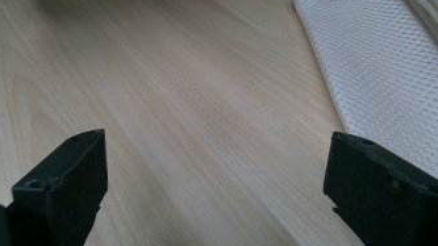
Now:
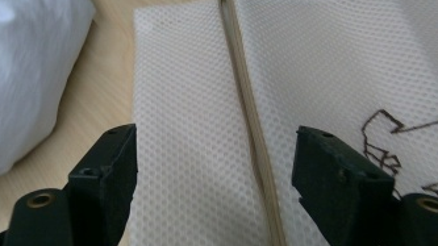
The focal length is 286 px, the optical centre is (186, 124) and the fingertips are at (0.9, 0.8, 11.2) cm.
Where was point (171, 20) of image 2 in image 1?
out of view
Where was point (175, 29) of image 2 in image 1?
[343, 4]
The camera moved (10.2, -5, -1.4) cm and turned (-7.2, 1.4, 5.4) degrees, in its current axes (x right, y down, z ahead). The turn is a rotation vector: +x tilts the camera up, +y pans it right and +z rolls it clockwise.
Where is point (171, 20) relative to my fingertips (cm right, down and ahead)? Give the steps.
In image 1: out of view, so can't triangulate
Estimated depth ≈ 20.5 cm
Right of the camera = (x - centre x) * depth / focal length = (171 - 186) * 20.5 / 286 = -1.1 cm
Down from the camera = (y - centre y) * depth / focal length = (20 - 124) * 20.5 / 286 = -7.5 cm
Offset = (right, down, depth) - fingertips = (-1.1, -7.5, 20.5) - (0.9, 0.8, 11.2) = (-2.0, -8.3, 9.3) cm
Would closing now pinch that exact spot? no
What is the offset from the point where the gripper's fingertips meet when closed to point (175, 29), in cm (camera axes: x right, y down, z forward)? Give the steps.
In image 1: (343, 4)
Lens distortion: small
With the camera's turn undone = (343, 4) rotated by (7.2, -1.4, -5.4) degrees = (330, -54)
Shift in x = 330 - 175 = 155 px
Pixels from centre = 330 - 186 = 144 px
Depth = (focal length * move right - pixels from centre * move ahead) / shift = (286 * 10.2 - 144 * (-1.4)) / 155 = (2917.2 - (-201.6)) / 155 = 3118.8 / 155 = 20.1 cm
Right of the camera = (x - centre x) * depth / focal length = (175 - 186) * 20.1 / 286 = -0.8 cm
Down from the camera = (y - centre y) * depth / focal length = (29 - 124) * 20.1 / 286 = -6.7 cm
Offset = (right, down, depth) - fingertips = (-0.8, -6.7, 20.1) - (0.9, 0.8, 11.2) = (-1.7, -7.5, 8.9) cm
Would closing now pinch that exact spot? no
